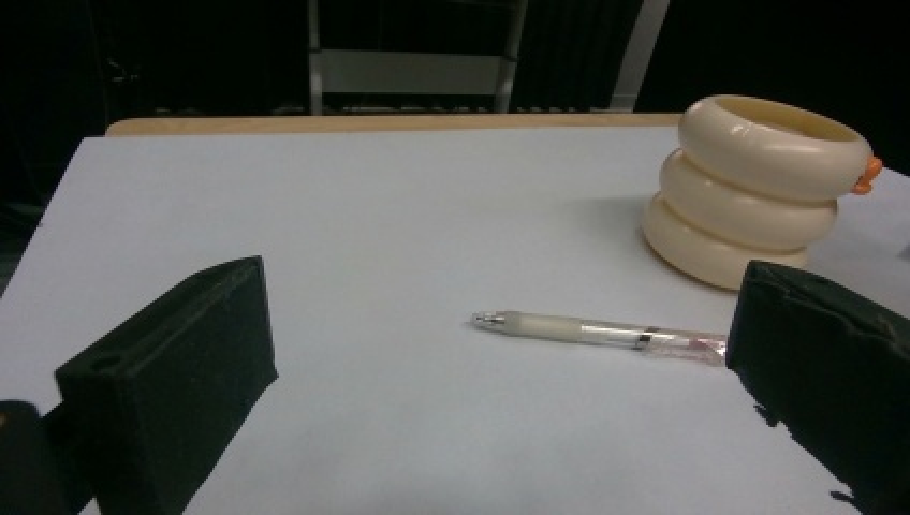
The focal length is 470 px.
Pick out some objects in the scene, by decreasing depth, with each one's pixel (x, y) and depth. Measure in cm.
1. small orange object: [874, 168]; 25.3 cm
2. cream ribbed cup: [747, 179]; 25.2 cm
3. clear mechanical pencil: [709, 348]; 23.6 cm

